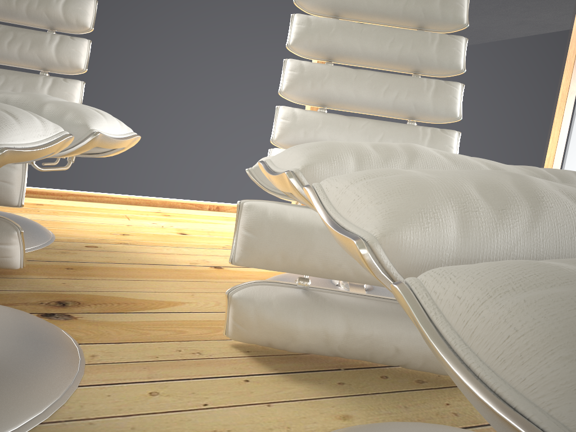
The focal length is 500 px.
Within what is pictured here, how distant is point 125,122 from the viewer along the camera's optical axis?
7.71 feet

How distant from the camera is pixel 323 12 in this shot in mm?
1632

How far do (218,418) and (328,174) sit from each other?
0.48 m

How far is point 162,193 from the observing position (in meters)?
2.47

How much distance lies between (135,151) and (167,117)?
0.75ft

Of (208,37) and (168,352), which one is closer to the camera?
(168,352)

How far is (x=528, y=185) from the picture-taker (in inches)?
13.8

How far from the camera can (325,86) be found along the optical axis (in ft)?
4.93

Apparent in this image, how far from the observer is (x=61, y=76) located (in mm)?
2215

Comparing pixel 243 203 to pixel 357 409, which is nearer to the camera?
pixel 357 409

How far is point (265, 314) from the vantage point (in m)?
0.93

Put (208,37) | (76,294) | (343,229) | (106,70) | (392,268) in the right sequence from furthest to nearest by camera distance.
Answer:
(208,37)
(106,70)
(76,294)
(343,229)
(392,268)

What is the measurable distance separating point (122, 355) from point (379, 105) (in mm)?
1025

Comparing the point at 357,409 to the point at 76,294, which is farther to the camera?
the point at 76,294

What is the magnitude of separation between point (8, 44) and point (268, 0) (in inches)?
50.3

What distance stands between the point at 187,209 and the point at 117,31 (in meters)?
0.89

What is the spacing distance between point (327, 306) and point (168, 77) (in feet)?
5.81

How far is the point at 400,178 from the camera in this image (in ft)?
1.11

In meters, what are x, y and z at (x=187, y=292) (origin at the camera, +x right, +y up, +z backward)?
(-0.26, -0.23, -1.28)

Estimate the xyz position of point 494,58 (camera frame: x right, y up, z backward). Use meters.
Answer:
(1.29, 0.89, -3.11)

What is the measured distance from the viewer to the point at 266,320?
931mm

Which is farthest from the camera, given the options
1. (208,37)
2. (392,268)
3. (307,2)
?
(208,37)

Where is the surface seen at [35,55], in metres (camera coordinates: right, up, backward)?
(-0.86, 0.49, -1.69)
